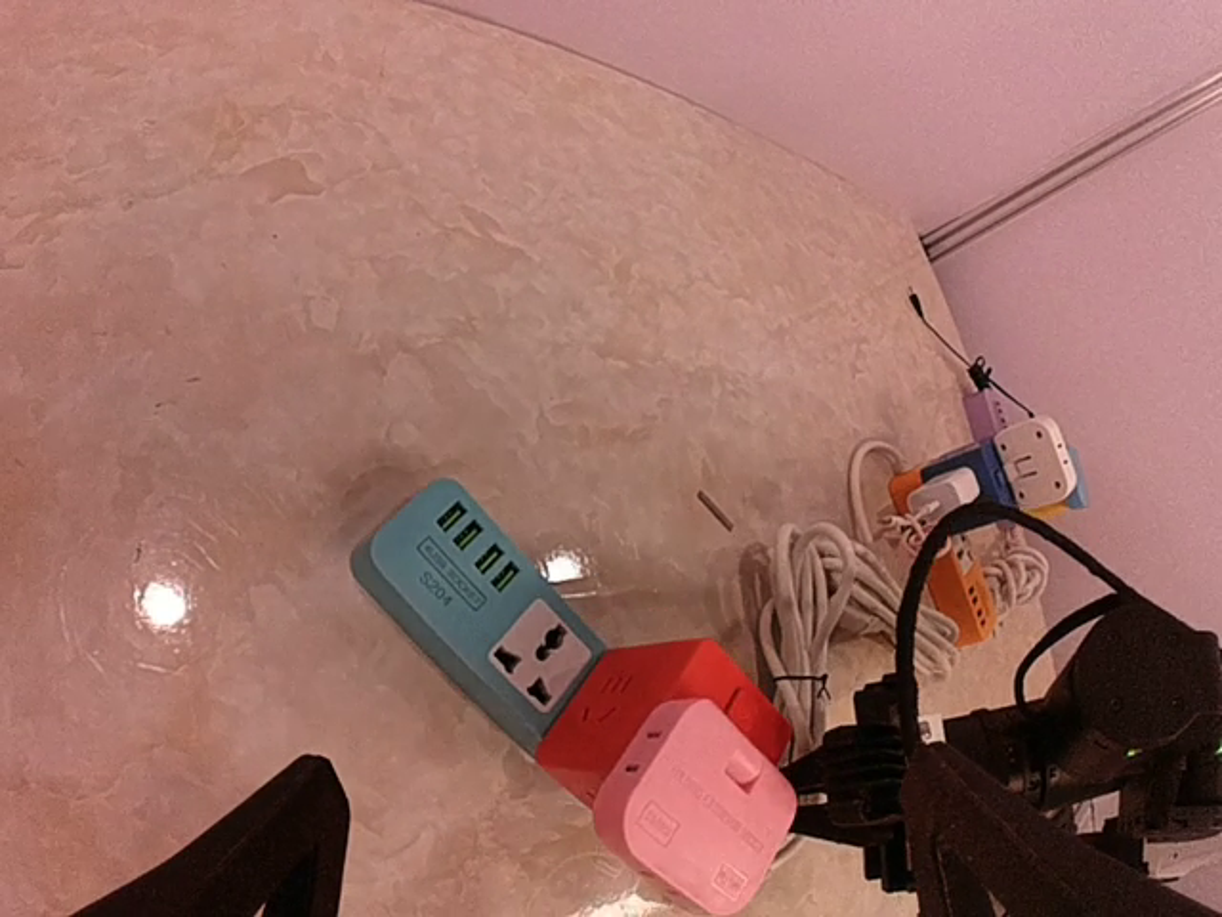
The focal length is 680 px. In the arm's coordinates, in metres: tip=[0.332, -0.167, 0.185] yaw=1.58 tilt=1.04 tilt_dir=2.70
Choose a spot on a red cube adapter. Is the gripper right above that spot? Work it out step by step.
Red cube adapter: at (634, 679)
Where the gripper would land: (341, 760)
Gap right in the image ≈ 0.089 m
Gap up in the image ≈ 0.034 m
Image right, in the arm's axes = (cos(yaw), sin(yaw)) = (cos(1.58), sin(1.58)) = (-0.009, 1.000)
Image up, in the arm's axes = (-sin(yaw), cos(yaw)) = (-1.000, -0.009)
Move = gap right × image right + gap up × image up = 0.089 × (-0.009, 1.000) + 0.034 × (-1.000, -0.009) = (-0.035, 0.089) m
Target = tip + move = (0.332, -0.167) + (-0.035, 0.089) = (0.297, -0.078) m
Length of the move = √((-0.035)² + 0.089²) = 0.096 m
Lined up (within 0.02 m)? 0.096 ≥ 0.02, so no
